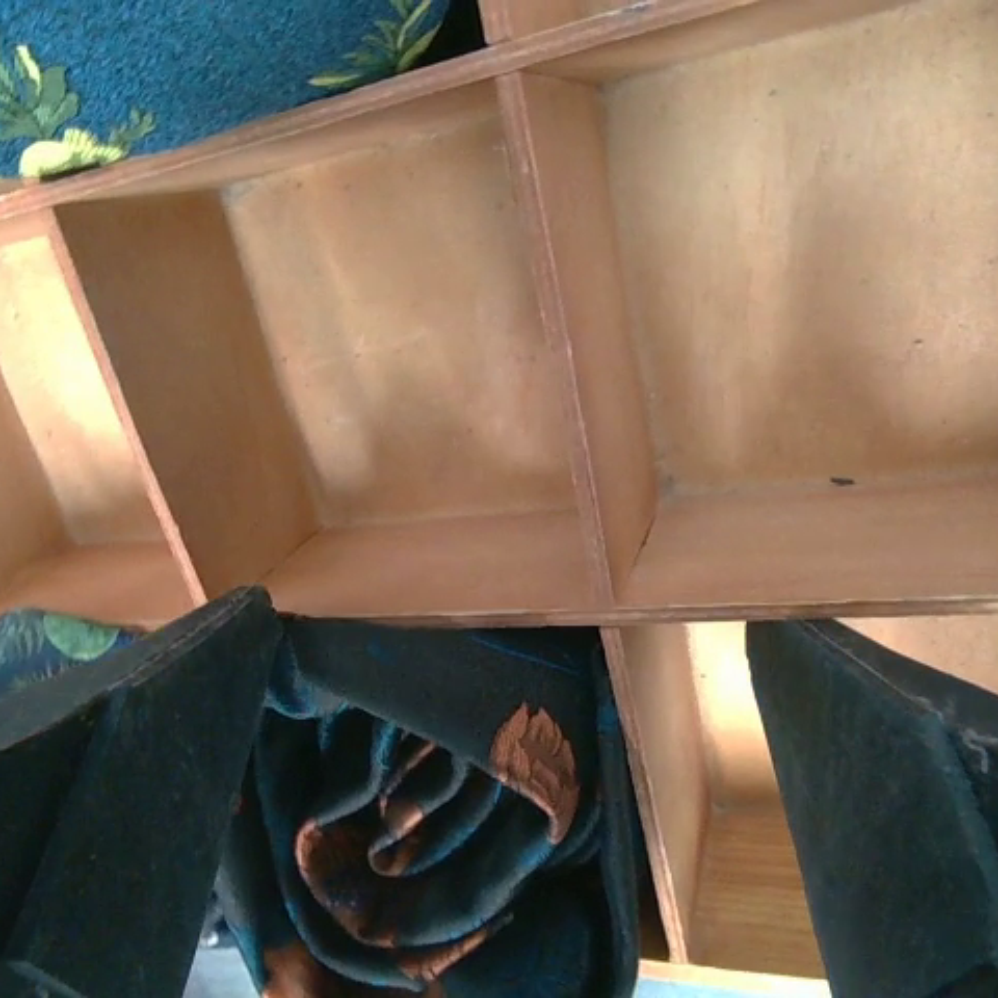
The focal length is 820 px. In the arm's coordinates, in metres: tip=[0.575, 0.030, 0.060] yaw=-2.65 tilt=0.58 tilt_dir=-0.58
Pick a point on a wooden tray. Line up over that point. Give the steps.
Wooden tray: pixel (651, 321)
Spot straight below the gripper: (507, 606)
Error right in the picture ≈ 0.019 m
Error up in the picture ≈ 0.048 m
Picture right, in the arm's axes = (cos(yaw), sin(yaw)) = (cos(-2.65), sin(-2.65)) = (-0.882, -0.472)
Picture up, in the arm's axes = (-sin(yaw), cos(yaw)) = (0.472, -0.882)
Move = error right × picture right + error up × picture up = 0.019 × (-0.882, -0.472) + 0.048 × (0.472, -0.882) = (0.006, -0.051) m
Target = tip + move = (0.575, 0.030) + (0.006, -0.051) = (0.581, -0.021) m
Length of the move = √(0.006² + (-0.051)²) = 0.051 m
Lined up before moving (within 0.02 m)? 0.051 ≥ 0.02, so no
